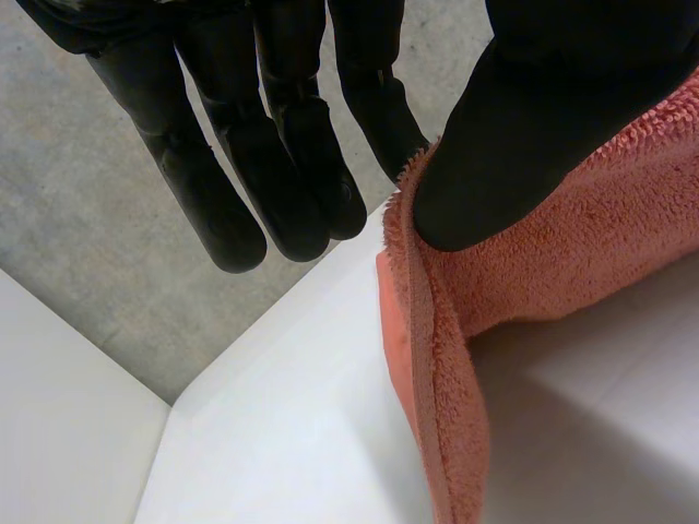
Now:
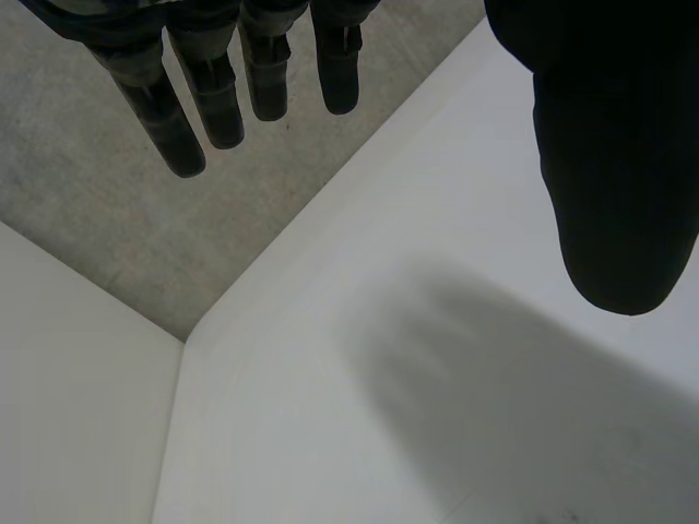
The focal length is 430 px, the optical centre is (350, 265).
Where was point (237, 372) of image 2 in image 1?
[216, 442]
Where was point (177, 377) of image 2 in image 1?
[159, 442]
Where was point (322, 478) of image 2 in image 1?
out of view
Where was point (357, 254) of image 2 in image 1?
[341, 331]
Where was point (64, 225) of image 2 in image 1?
[70, 283]
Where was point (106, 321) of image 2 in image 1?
[96, 380]
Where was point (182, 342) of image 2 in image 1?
[170, 405]
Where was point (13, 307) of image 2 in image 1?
[7, 361]
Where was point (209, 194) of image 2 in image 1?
[210, 262]
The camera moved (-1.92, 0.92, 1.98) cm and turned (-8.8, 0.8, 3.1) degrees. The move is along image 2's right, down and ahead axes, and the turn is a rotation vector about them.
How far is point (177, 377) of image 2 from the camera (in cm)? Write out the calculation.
Same point in image 1: (159, 442)
Lens distortion: small
With the camera's turn undone = (159, 442) rotated by (8.8, -0.8, -3.1) degrees = (169, 379)
Disparity in x = 169 - 177 = -8 px, too small to triangulate
Depth ≈ 57.7 cm
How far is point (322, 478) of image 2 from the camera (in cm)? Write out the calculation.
Same point in image 1: out of view, so can't triangulate
Depth ≈ 23.4 cm
